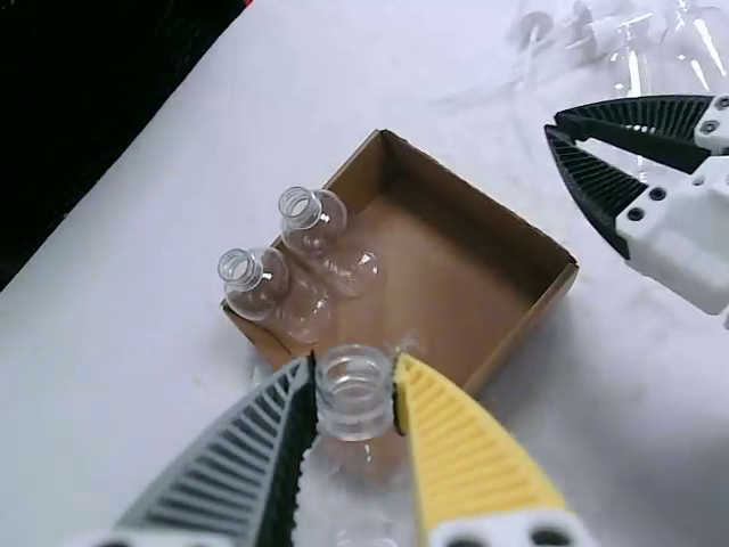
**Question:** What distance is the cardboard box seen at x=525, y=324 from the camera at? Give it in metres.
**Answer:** Depth: 0.282 metres.

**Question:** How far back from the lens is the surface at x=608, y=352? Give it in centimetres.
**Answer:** About 32.2 centimetres.

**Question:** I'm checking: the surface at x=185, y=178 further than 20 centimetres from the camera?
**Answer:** Yep

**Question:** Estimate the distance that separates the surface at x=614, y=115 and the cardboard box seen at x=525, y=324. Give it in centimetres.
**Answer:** The distance is about 11.5 centimetres.

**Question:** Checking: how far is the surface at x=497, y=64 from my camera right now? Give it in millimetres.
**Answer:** Estimated at 379 millimetres.

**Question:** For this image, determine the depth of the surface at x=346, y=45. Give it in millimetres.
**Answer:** Depth: 407 millimetres.

